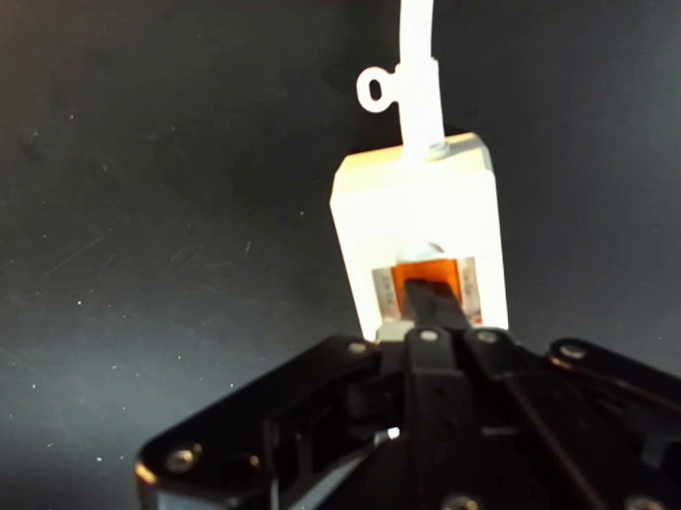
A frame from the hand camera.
1. Let me know whether the surface at x=412, y=455 is farther from the camera than 17 cm. (yes/no)
no
2. In terms of depth, which comes first from the camera: the surface at x=52, y=120 or the surface at x=489, y=45?
surface at x=489, y=45
3. Is the surface at x=214, y=199 set back farther from the camera than the surface at x=381, y=484? (yes/no)
yes
4. which of the surface at x=546, y=433 and the surface at x=26, y=343 does the camera see from farther away
surface at x=26, y=343
